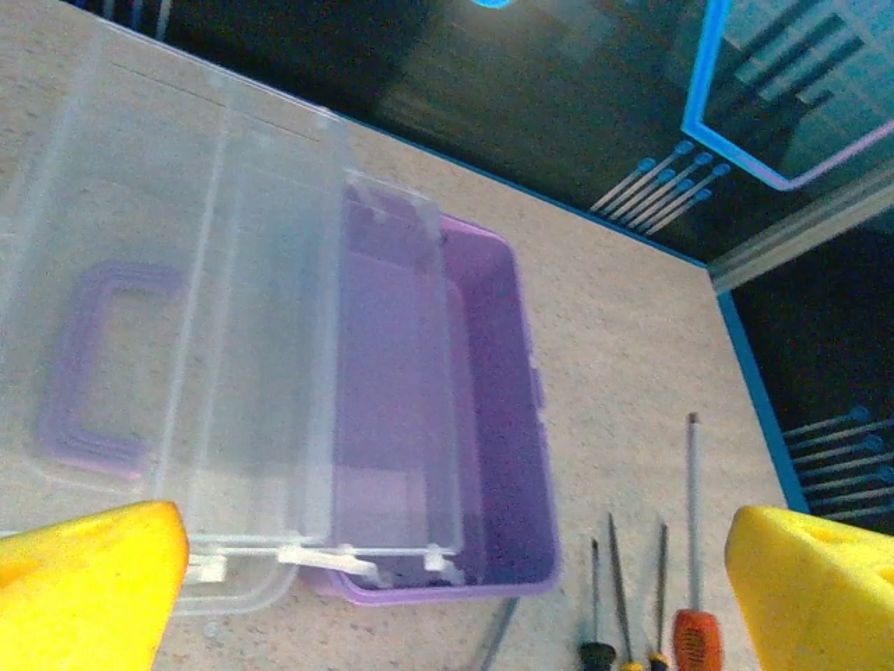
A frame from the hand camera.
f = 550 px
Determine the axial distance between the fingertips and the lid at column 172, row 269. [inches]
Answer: 10 in
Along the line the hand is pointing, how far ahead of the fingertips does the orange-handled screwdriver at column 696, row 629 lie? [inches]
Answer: 4 in
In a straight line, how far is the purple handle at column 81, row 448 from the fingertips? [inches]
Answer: 11 in
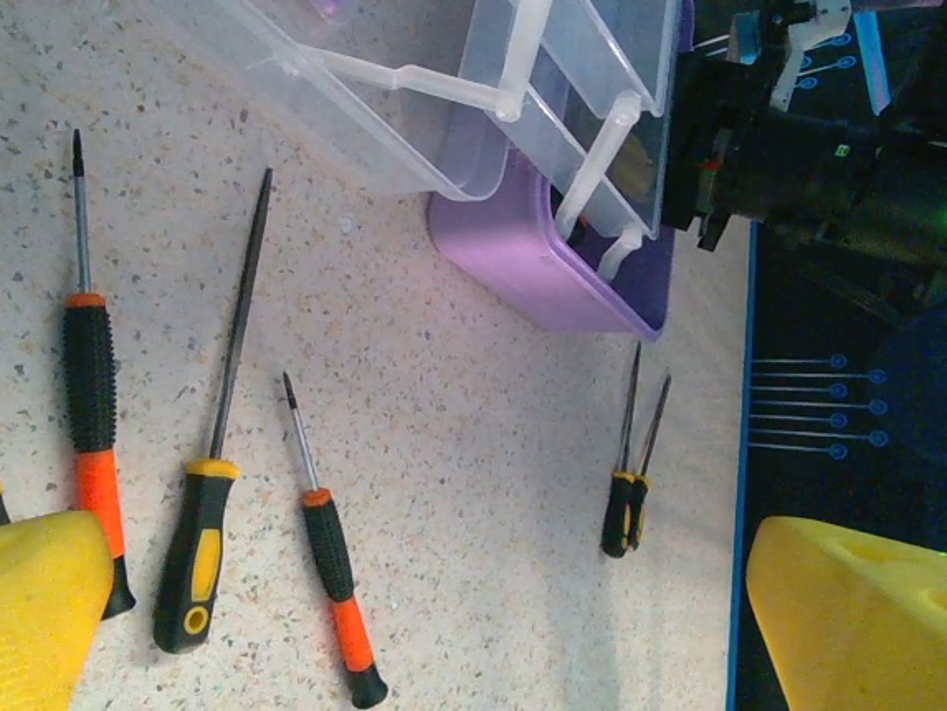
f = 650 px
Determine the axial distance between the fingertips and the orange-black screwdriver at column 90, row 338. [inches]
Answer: 4 in
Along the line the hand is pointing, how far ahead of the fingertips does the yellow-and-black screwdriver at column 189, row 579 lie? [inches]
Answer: 3 in
